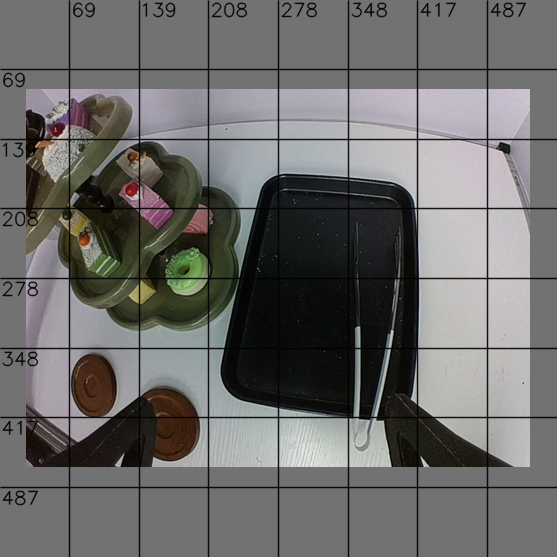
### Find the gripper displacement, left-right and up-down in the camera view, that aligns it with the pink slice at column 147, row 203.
left 12.8 cm / up 4.5 cm

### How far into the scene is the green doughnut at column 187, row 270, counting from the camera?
39.4 cm

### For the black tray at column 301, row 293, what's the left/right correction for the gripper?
right 4.4 cm

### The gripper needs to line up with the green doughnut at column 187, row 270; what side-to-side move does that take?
left 12.3 cm

